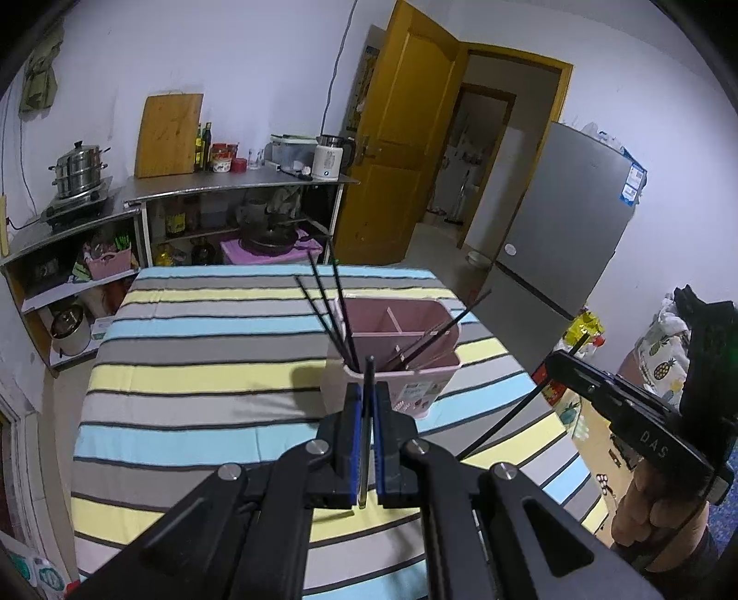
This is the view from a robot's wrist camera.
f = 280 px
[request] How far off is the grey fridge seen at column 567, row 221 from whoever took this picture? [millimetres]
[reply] About 938 mm.
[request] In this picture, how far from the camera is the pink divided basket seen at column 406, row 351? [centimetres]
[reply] About 33.8 cm.
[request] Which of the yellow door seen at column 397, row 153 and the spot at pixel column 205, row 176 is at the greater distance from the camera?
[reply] The yellow door seen at column 397, row 153.
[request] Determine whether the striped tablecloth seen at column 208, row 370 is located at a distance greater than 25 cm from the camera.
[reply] Yep.
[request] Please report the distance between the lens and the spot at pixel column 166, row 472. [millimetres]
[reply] About 223 mm.
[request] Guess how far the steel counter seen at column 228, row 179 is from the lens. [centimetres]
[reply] About 107.3 cm.
